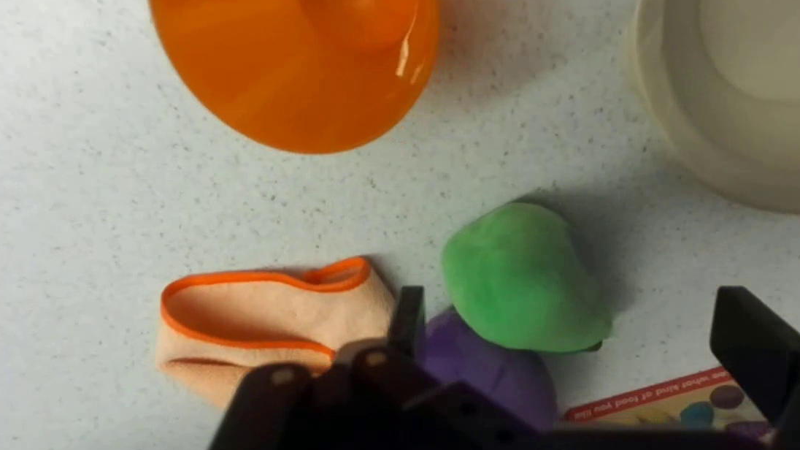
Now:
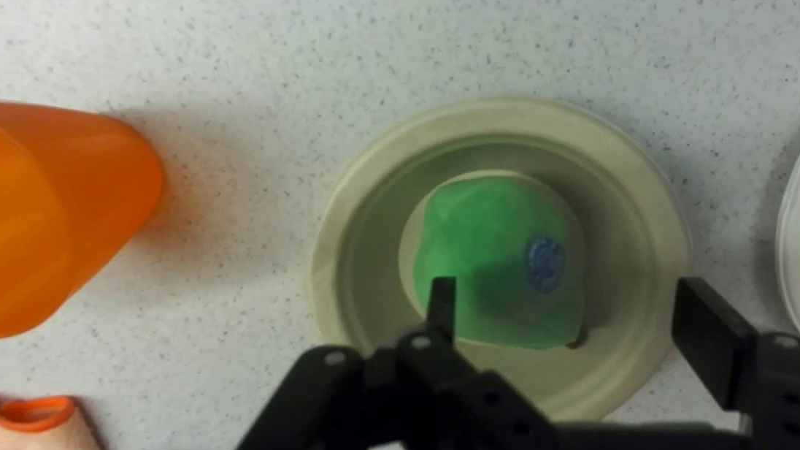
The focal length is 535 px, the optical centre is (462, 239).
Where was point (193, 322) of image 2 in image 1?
[470, 149]
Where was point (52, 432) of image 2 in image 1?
[358, 288]
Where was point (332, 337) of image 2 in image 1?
[667, 105]
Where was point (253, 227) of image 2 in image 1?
[526, 15]
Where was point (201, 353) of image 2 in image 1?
[483, 182]
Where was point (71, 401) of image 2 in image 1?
[363, 260]
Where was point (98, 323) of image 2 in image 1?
[375, 172]
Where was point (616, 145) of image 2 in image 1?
out of view
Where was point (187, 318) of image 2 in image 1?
[463, 145]
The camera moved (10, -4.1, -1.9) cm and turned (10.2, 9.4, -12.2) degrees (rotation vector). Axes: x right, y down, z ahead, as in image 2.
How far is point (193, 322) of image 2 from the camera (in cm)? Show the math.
Same point in image 1: (470, 149)
Lens distortion: small
Without the rotation = (470, 149) rotated by (-10.2, -9.4, 12.2) degrees = (391, 239)
Parallax in x = 391 - 193 = 198 px
Pixels from centre = 391 - 462 = -71 px
Depth = (focal length * move right - pixels from centre * move ahead) / parallax = (535 * 10 - (-71) * (-1.9)) / 198 = (5350 - 134.9) / 198 = 5215.1 / 198 = 26.3 cm
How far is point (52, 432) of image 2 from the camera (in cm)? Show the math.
Same point in image 1: (358, 288)
Lens distortion: small
Without the rotation = (358, 288) rotated by (-10.2, -9.4, 12.2) degrees = (239, 356)
Parallax in x = 239 - 52 = 187 px
Pixels from centre = 239 - 462 = -223 px
Depth = (focal length * move right - pixels from centre * move ahead) / parallax = (535 * 10 - (-223) * (-1.9)) / 187 = (5350 - 423.7) / 187 = 4926.3 / 187 = 26.3 cm
